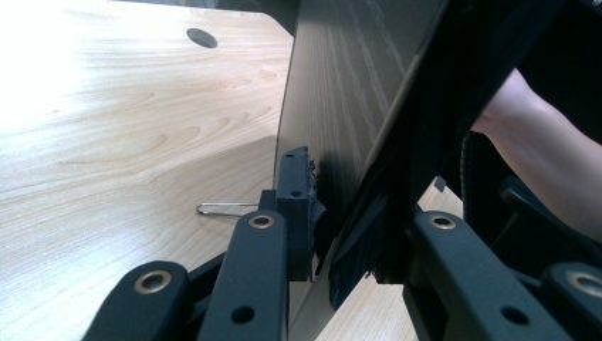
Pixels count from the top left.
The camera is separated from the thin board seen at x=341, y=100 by 9.4cm.
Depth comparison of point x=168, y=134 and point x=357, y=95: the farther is point x=168, y=134.
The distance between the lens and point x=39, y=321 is 18.6cm.
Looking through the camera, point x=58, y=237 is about 21.9cm away.
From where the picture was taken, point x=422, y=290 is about 7.8cm away.
